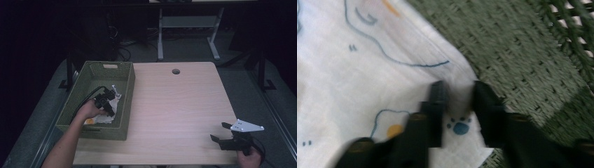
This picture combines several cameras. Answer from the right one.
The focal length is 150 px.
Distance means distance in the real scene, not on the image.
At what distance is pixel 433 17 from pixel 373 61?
5.0 centimetres

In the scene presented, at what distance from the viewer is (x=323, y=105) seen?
87 mm

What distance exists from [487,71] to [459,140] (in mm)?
55

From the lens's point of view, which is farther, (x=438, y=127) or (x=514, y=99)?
(x=514, y=99)

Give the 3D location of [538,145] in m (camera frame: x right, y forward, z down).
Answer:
(0.034, 0.055, 0.022)

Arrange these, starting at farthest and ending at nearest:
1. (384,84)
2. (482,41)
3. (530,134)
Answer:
(482,41), (384,84), (530,134)

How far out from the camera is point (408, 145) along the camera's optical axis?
55 mm

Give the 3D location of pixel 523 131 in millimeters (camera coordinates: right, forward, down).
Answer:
(32, 62, 19)

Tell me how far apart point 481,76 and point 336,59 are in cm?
9.4

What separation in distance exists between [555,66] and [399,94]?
12.1 centimetres

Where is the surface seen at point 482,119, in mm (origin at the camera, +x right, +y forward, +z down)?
(19, 81, 19)

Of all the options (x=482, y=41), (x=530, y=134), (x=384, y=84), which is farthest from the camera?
(x=482, y=41)

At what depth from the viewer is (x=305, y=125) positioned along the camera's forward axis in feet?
0.29

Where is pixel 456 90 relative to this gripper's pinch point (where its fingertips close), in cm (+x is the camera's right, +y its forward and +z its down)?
(-0.3, -2.1, -0.3)

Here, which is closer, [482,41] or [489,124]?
[489,124]

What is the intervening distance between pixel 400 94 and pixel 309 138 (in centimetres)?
5.9

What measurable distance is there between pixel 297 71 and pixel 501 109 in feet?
0.36

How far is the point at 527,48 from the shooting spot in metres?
0.12

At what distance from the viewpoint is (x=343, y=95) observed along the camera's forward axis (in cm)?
8.7

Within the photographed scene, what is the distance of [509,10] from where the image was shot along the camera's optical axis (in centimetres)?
10.7

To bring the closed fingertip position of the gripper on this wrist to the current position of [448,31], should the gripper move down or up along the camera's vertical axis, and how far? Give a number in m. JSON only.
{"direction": "up", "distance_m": 0.044}

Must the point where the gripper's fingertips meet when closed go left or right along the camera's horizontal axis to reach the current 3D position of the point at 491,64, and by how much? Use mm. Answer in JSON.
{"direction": "right", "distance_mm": 26}

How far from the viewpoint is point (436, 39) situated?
0.10 m

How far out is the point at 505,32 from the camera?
0.363ft

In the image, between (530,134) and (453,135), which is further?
(453,135)

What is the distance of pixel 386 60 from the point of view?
3.43 inches

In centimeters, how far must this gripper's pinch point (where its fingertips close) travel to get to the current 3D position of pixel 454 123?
2.6
